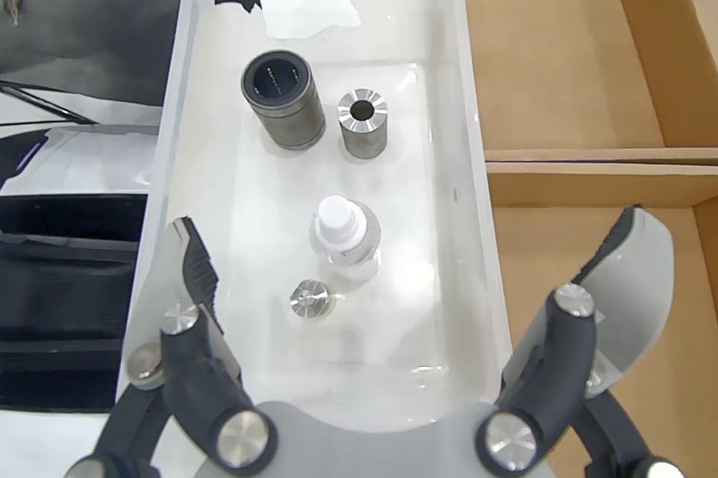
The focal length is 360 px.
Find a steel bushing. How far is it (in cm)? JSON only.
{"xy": [363, 124], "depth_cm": 26.5}
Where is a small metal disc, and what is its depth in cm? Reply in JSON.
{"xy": [308, 297], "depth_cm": 23.0}
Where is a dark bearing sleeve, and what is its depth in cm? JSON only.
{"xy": [281, 101], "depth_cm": 24.9}
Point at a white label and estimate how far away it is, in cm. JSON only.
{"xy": [308, 10], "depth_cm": 28.0}
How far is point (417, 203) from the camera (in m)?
0.299
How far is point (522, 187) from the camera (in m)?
0.258
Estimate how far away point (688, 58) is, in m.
0.286
